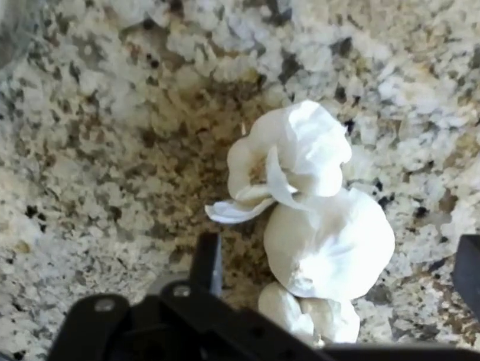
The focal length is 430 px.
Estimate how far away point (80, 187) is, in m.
0.228
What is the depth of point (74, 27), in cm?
19.8
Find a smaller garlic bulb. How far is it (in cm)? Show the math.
Position in the image: (278, 303)
Edges: (261, 291), (313, 335)
Span in the image = √((313 − 261)² + (335 − 291)²) = 68 px
Real span ≈ 3.4 cm
Depth = focal length × real span / span in the image = 430 × 3.4 / 68 = 21.5 cm
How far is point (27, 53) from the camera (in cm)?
20.4
